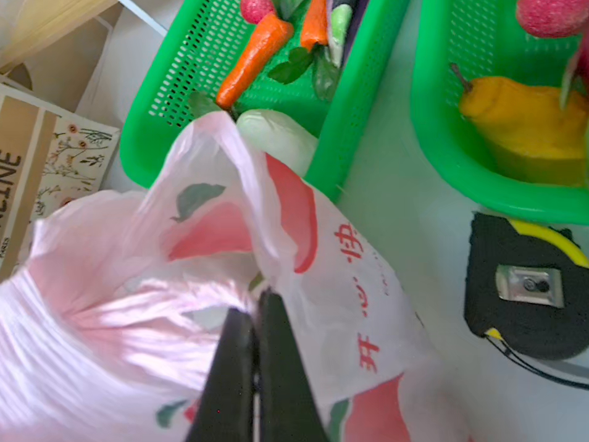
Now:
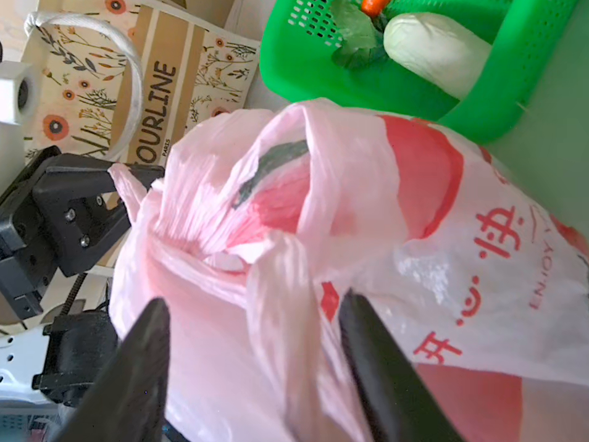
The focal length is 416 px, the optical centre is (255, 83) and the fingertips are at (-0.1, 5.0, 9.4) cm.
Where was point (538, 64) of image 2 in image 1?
[349, 155]
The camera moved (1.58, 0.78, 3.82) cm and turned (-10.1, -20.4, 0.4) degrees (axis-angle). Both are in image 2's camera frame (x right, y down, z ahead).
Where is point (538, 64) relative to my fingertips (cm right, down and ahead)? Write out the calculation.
Match in image 1: (349, 155)
Lens distortion: small, but non-square pixels can throw off triangulation
Depth ~ 27.5 cm
Right of the camera ~ 18.7 cm
Down from the camera ~ -1.1 cm
From the fingertips = (right, down, depth) - fingertips = (18.7, -1.1, 27.5) - (-0.1, 5.0, 9.4) = (18.8, -6.1, 18.1) cm
Between the fingers? no
